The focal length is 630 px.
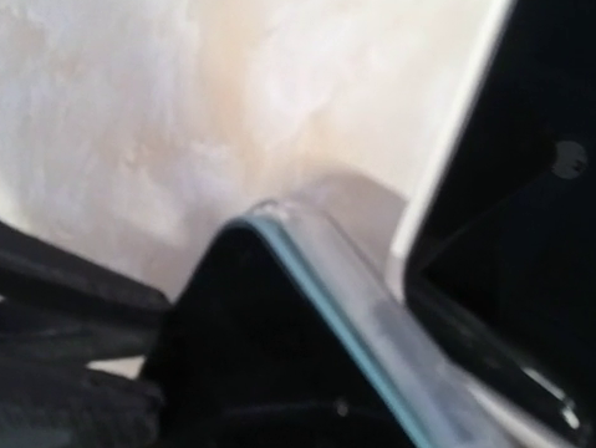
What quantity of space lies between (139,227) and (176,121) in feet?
0.090

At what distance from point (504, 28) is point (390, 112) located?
0.029 meters

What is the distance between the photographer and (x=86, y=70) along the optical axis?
17.7 centimetres

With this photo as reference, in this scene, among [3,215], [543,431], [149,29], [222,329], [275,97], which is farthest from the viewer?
[3,215]

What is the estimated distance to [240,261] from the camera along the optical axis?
0.103 m

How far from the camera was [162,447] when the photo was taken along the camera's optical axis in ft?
0.366

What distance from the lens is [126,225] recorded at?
0.515ft

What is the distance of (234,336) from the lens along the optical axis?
10.2 centimetres

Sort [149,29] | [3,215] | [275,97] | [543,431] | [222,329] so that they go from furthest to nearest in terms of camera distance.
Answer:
[3,215] → [149,29] → [275,97] → [222,329] → [543,431]

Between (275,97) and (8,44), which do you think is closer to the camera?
(275,97)

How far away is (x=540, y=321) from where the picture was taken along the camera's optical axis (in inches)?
3.08

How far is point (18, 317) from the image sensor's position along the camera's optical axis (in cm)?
13.0

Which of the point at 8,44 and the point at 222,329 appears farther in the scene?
the point at 8,44

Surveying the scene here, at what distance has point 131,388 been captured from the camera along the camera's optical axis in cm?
10.2

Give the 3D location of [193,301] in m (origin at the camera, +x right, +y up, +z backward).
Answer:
(-0.018, -0.014, -0.111)

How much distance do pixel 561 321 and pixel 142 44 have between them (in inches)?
4.95

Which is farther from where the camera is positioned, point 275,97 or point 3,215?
point 3,215

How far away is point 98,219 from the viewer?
0.166 m

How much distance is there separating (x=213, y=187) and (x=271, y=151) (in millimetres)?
18

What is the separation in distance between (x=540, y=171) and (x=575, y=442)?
3.5 cm

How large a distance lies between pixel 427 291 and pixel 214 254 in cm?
3.8

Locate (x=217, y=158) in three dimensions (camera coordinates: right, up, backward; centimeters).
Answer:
(-1.7, 1.4, -13.6)

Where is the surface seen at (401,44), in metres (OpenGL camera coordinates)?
(0.018, 0.031, -0.108)
